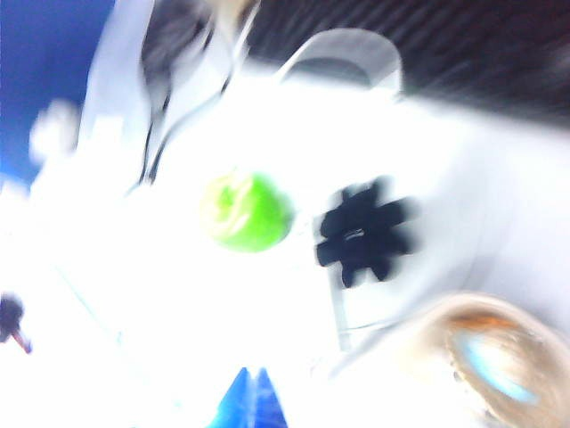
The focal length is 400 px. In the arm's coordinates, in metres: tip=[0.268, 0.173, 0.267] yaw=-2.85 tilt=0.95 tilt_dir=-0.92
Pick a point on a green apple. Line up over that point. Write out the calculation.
Green apple: pixel (244, 213)
Going straight down, the gripper lands at: (419, 357)
Error right in the image ≈ -0.119 m
Error up in the image ≈ 0.106 m
Image right, in the arm's axes = (cos(yaw), sin(yaw)) = (cos(-2.85), sin(-2.85)) = (-0.958, -0.287)
Image up, in the arm's axes = (-sin(yaw), cos(yaw)) = (0.287, -0.958)
Move = error right · image right + error up · image up = -0.119 · (-0.958, -0.287) + 0.106 · (0.287, -0.958) = (0.144, -0.067) m
Target = tip + move = (0.268, 0.173) + (0.144, -0.067) = (0.412, 0.106) m
Distance to move = √(0.144² + (-0.067)²) = 0.159 m
Lined up before moving (within 0.02 m)? 0.159 ≥ 0.02, so no
